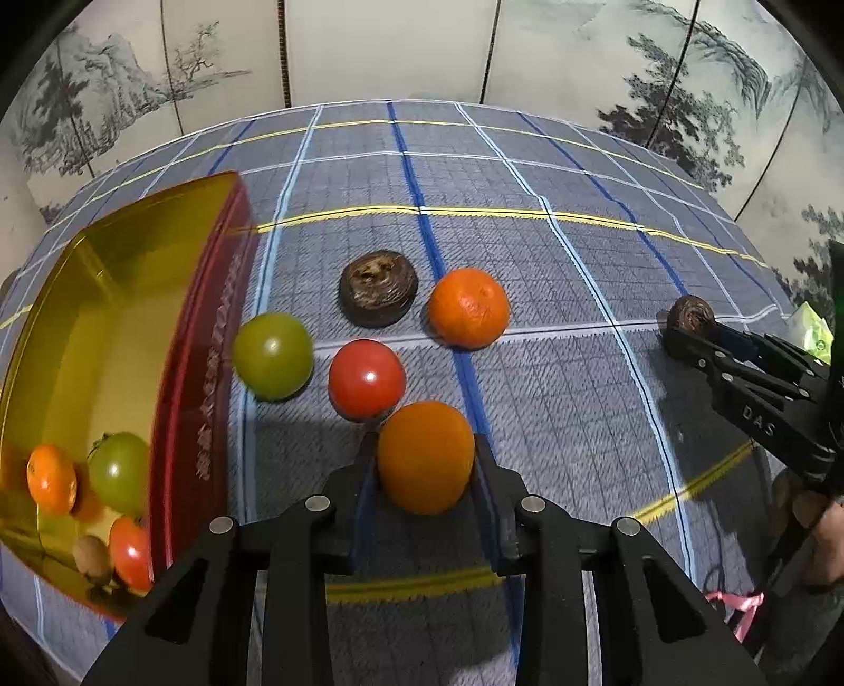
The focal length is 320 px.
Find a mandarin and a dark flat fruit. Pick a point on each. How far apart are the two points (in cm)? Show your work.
Mandarin: pixel (468, 307), depth ~ 13.6 cm
Dark flat fruit: pixel (379, 288), depth ~ 14.7 cm
Difference in the image plane ~ 4.1 cm
Depth difference = 14.7 - 13.6 = 1.1 cm
Straight-line distance = sqrt(difference in the image plane**2 + depth difference**2) = sqrt(4.1**2 + 1.1**2) = 4.2 cm
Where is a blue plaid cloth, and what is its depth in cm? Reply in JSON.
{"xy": [554, 370], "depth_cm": 15.5}
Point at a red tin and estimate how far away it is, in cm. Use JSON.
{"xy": [211, 380], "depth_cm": 11.6}
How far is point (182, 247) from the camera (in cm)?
18.3
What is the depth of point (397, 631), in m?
0.090
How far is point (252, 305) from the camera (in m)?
0.161
